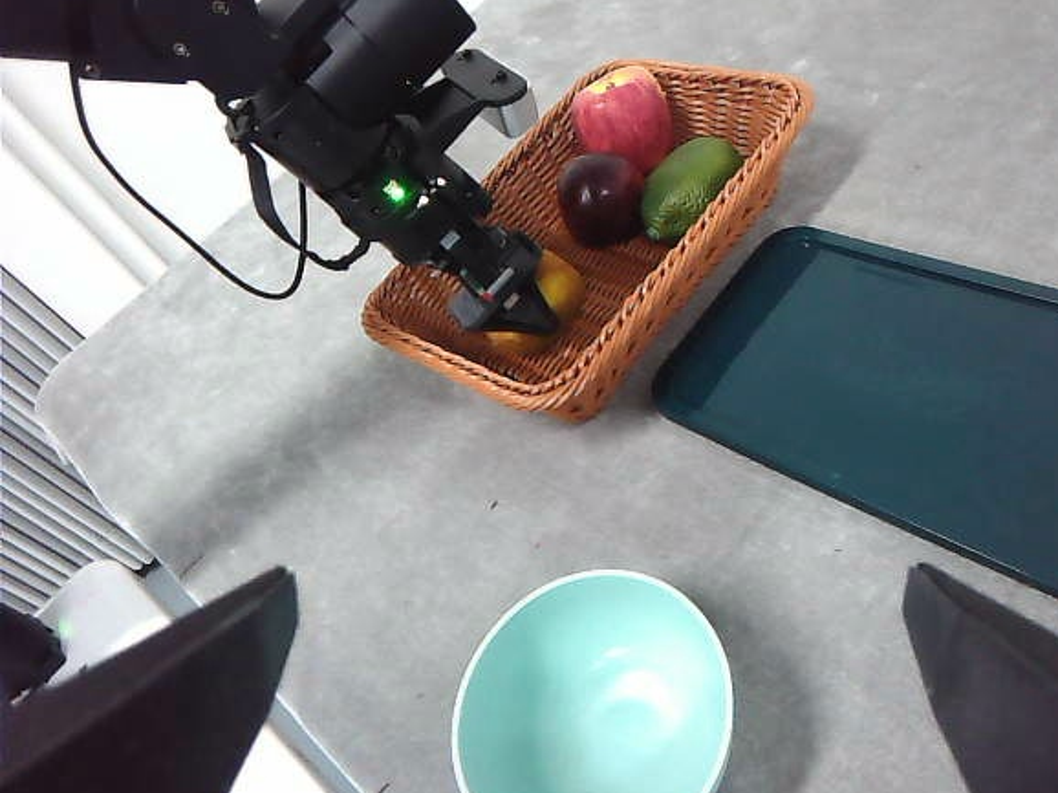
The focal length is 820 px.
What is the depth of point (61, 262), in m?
1.314
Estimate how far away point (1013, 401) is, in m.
0.413
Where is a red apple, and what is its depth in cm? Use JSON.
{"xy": [619, 112], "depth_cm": 56.0}
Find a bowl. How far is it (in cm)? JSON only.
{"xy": [592, 724], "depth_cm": 38.3}
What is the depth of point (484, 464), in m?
0.506
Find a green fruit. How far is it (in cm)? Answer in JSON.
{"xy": [685, 184], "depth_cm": 51.3}
